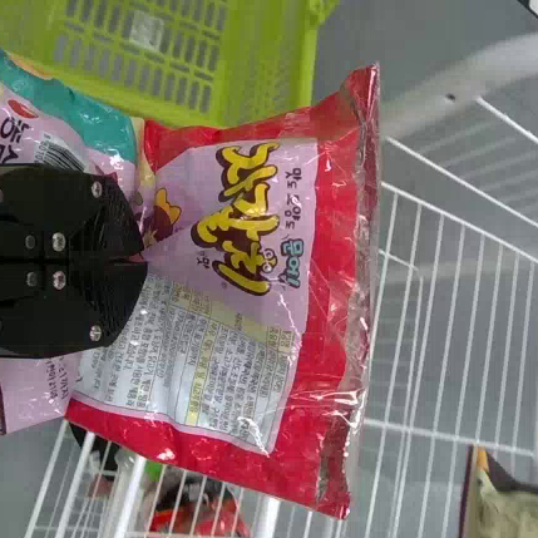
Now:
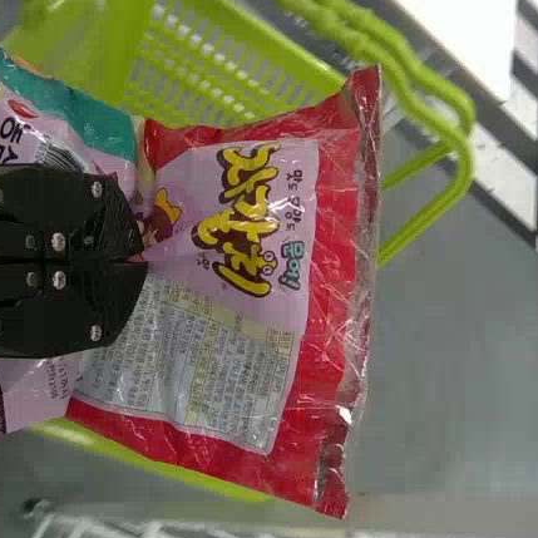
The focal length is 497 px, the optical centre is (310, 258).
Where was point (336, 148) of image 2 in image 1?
moved
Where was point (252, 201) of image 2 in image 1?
moved
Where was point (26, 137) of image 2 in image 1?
moved
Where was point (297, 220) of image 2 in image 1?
moved
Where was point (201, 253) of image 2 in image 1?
moved
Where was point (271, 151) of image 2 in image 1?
moved
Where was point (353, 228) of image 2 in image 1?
moved
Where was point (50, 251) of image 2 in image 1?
on the gripper
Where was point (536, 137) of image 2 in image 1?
out of view
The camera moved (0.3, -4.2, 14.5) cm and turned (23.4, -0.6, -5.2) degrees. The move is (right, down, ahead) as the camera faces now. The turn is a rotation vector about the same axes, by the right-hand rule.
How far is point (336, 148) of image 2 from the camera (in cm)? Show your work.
Same point in image 1: it moved, so can't triangulate
Depth ≈ 18.1 cm
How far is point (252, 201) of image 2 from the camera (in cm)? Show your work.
Same point in image 1: it moved, so can't triangulate
Depth ≈ 17.2 cm
